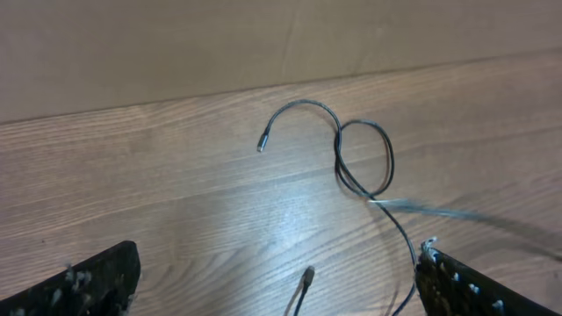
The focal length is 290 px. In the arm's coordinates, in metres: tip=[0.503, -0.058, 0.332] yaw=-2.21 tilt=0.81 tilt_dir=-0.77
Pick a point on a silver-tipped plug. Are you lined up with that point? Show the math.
Silver-tipped plug: pixel (262, 141)
Going straight down, the gripper lands at: (246, 261)
Error right in the picture ≈ 0.015 m
Error up in the picture ≈ 0.186 m
Picture right, in the arm's axes = (cos(yaw), sin(yaw)) = (cos(-2.21), sin(-2.21)) = (-0.597, -0.803)
Picture up, in the arm's axes = (-sin(yaw), cos(yaw)) = (0.803, -0.597)
Move = error right × picture right + error up × picture up = 0.015 × (-0.597, -0.803) + 0.186 × (0.803, -0.597) = (0.140, -0.123) m
Target = tip + move = (0.503, -0.058) + (0.140, -0.123) = (0.643, -0.181) m
Distance to move = √(0.140² + (-0.123)²) = 0.186 m
Lined up (within 0.02 m)? 0.186 ≥ 0.02, so no
